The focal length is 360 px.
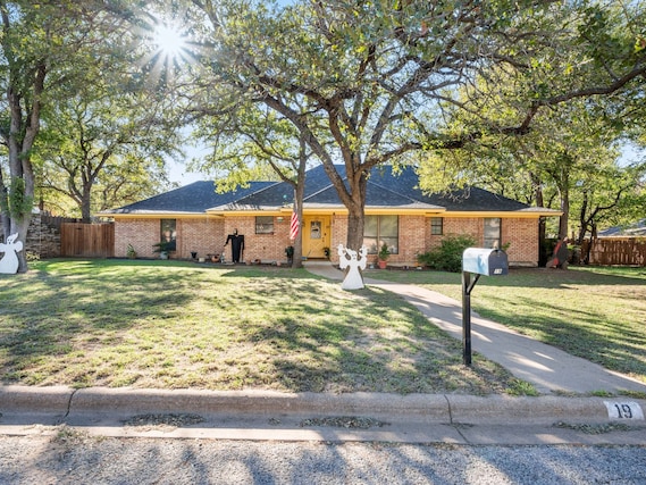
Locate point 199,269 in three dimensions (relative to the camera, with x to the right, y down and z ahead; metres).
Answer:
(-4.43, 0.97, 12.84)

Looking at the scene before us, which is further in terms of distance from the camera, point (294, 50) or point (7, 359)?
point (294, 50)

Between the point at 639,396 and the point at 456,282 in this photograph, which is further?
the point at 456,282

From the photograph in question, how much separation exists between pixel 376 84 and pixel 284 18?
1.97m

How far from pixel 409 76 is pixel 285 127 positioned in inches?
208

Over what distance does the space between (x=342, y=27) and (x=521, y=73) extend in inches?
148

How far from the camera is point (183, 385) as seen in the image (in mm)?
3178

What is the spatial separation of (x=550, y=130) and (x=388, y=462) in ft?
24.2

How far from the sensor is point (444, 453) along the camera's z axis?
2517mm

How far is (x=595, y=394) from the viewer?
324 centimetres

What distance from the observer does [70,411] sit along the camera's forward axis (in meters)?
2.95

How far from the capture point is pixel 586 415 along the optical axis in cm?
305

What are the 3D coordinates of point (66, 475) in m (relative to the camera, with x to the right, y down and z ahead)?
(-1.58, 1.43, 2.20)

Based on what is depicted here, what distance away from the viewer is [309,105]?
839cm

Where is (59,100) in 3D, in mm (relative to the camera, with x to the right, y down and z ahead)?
(-6632, -3572, 8982)

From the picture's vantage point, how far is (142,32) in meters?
6.33

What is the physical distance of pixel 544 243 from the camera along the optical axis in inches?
708

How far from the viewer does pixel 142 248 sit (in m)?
18.7

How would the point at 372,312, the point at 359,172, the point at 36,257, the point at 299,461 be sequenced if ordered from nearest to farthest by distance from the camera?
the point at 299,461
the point at 372,312
the point at 359,172
the point at 36,257

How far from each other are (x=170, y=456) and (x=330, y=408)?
1248mm

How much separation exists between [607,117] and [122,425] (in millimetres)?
7826

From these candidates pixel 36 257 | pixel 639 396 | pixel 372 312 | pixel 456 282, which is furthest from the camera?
pixel 36 257

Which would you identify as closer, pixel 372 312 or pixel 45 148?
pixel 372 312
